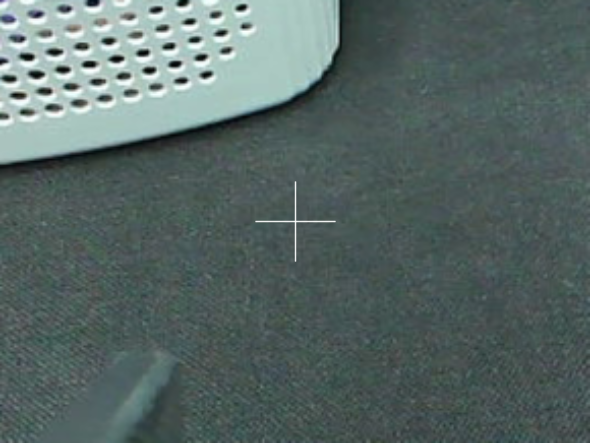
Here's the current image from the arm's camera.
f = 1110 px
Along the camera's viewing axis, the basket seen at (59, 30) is 40.7 cm out.
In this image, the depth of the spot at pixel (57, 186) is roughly 46.7 cm.
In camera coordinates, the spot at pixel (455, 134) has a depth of 45.3 cm.
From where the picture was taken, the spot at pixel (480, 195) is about 43.3 cm away.
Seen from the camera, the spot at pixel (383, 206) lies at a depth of 43.7 cm.
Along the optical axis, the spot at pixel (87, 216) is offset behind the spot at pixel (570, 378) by 7.4 cm.
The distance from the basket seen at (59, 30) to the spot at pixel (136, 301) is 10.4 cm.
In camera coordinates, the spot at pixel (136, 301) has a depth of 42.8 cm.
